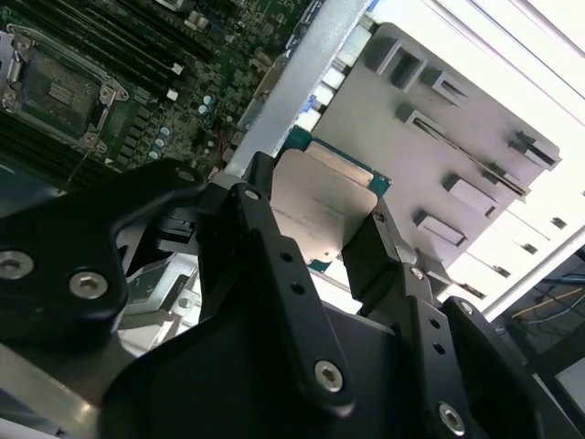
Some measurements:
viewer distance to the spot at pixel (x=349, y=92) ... 33 centimetres
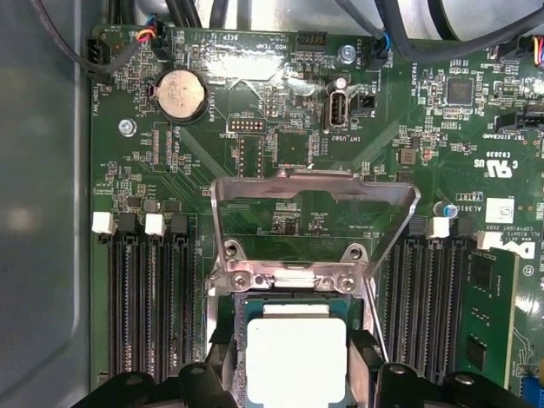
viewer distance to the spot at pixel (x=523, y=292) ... 16 centimetres
